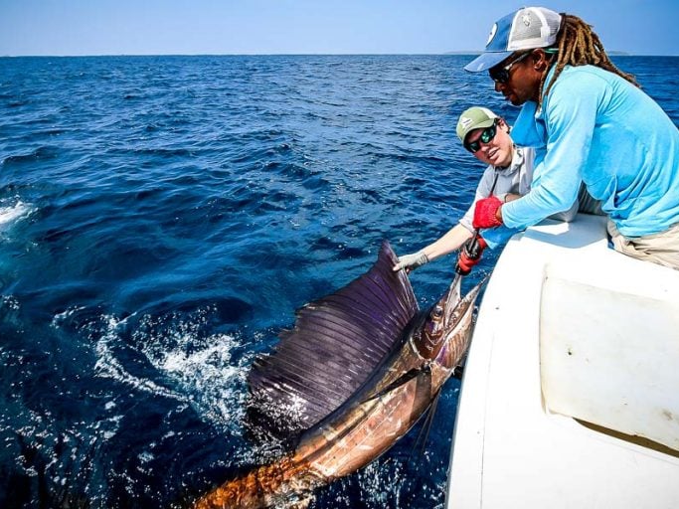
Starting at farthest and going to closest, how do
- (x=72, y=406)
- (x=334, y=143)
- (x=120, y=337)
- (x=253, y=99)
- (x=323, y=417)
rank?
1. (x=253, y=99)
2. (x=334, y=143)
3. (x=120, y=337)
4. (x=72, y=406)
5. (x=323, y=417)

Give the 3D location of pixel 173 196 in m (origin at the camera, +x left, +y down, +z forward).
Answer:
(2.56, -0.90, 5.71)

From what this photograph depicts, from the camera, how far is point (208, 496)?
1.95 metres

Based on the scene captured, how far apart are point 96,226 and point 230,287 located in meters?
2.52

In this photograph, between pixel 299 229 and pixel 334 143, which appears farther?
pixel 334 143

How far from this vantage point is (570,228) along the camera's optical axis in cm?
204

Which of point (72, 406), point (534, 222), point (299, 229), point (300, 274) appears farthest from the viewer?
point (299, 229)

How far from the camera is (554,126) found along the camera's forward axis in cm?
144

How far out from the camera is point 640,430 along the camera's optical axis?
100cm

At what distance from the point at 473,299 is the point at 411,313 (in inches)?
18.0

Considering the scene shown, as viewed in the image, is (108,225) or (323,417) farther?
(108,225)

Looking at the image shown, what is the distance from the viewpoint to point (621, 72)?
5.36 ft

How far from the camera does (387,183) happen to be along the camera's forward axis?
19.3 ft

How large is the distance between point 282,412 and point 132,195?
5.05m

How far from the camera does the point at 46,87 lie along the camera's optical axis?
22393 millimetres

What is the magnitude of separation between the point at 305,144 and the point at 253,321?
233 inches

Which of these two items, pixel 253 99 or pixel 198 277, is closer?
pixel 198 277

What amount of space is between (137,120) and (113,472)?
39.3 ft

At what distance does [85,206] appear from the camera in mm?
5472

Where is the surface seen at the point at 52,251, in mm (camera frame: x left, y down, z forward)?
(3260, -39, 4243)

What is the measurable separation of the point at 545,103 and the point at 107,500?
115 inches

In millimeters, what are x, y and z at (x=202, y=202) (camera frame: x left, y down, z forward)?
(2036, -776, 5493)

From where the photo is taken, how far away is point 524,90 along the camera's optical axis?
63.2 inches
